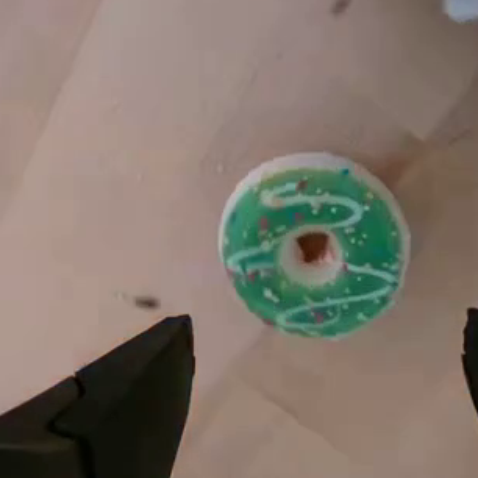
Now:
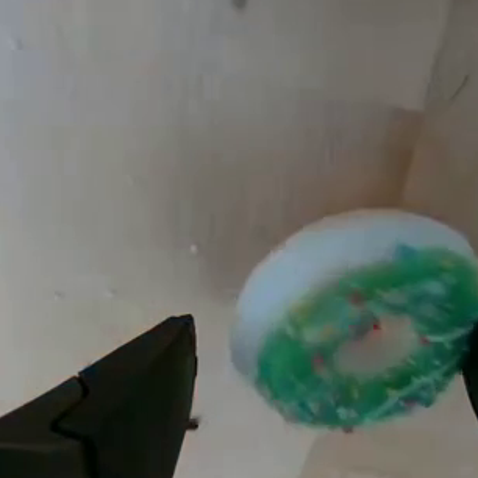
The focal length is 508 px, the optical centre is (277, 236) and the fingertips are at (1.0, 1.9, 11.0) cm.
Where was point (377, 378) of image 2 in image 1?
[302, 286]
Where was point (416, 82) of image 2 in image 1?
[430, 120]
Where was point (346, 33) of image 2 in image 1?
[398, 65]
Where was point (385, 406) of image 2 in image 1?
[299, 309]
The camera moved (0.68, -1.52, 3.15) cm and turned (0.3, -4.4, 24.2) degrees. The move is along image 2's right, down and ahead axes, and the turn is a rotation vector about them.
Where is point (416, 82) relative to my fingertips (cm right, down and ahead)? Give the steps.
Match in image 1: (430, 120)
Lens distortion: small
Without the rotation = (430, 120) rotated by (-0.3, 4.4, -24.2) degrees = (410, 58)
Shift in y = 58 - 82 = -24 px
Pixels from centre = 58 - 236 = -178 px
Depth = (focal length * move down - pixels from centre * move ahead) / shift = (508 * (-1.52) - (-178) * 3.15) / (-24) = (-772.16 - (-560.7)) / (-24) = -211.46 / (-24) = 8.8 cm
Right of the camera = (x - centre x) * depth / focal length = (416 - 277) * 8.8 / 508 = 2.4 cm
Down from the camera = (y - centre y) * depth / focal length = (82 - 236) * 8.8 / 508 = -2.7 cm
From the fingertips = (right, down, depth) - fingertips = (2.4, -2.7, 8.8) - (1.0, 1.9, 11.0) = (1.4, -4.6, -2.2) cm
Would the fingertips close on that exact spot? no
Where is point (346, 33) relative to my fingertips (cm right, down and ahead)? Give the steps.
Match in image 1: (398, 65)
Lens distortion: small, but the shift is too small to rely on once the turn is undone
Depth by eye: about 9.2 cm
Right of the camera = (x - centre x) * depth / focal length = (346 - 277) * 9.2 / 508 = 1.2 cm
Down from the camera = (y - centre y) * depth / focal length = (33 - 236) * 9.2 / 508 = -3.7 cm
From the fingertips = (right, down, depth) - fingertips = (1.2, -3.7, 9.2) - (1.0, 1.9, 11.0) = (0.2, -5.6, -1.8) cm
Would the fingertips close on that exact spot? no
